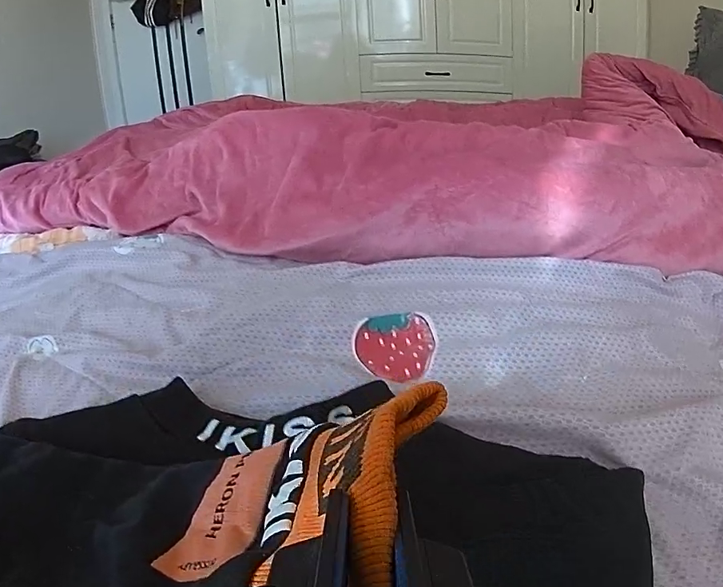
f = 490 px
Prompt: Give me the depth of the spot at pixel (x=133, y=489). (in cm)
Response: ~21.5 centimeters

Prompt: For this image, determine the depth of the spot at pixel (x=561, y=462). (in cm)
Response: ~23.0 centimeters

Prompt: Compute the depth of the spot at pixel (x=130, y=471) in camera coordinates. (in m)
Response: ~0.227 meters

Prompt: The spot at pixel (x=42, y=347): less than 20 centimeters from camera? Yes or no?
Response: no

